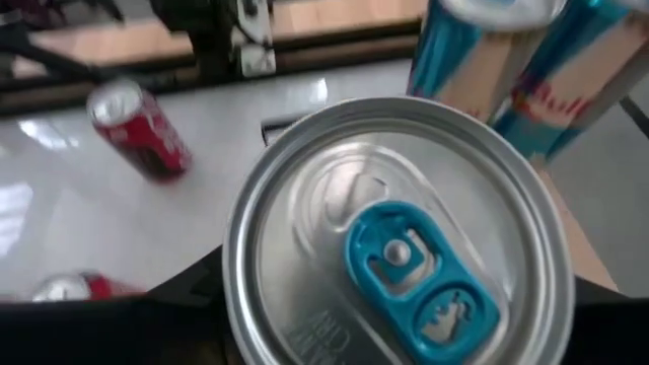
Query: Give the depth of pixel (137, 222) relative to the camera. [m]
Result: approximately 0.401 m
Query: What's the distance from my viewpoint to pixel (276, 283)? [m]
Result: approximately 0.066 m
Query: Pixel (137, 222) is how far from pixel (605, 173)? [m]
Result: approximately 1.656 m
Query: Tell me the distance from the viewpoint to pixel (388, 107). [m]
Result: approximately 0.079 m
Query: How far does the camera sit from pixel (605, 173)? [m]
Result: approximately 1.320 m
